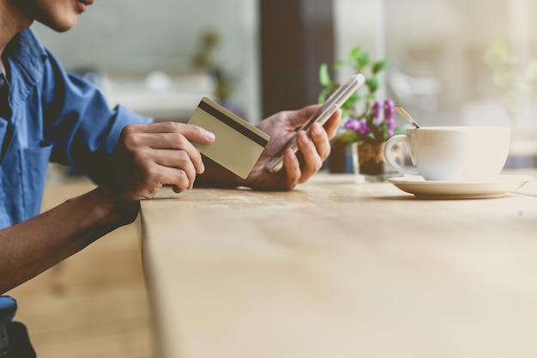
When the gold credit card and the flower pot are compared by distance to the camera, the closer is the gold credit card.
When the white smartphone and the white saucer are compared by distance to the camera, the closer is the white saucer.
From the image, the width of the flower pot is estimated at 6.8cm.
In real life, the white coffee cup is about 13.3cm long.
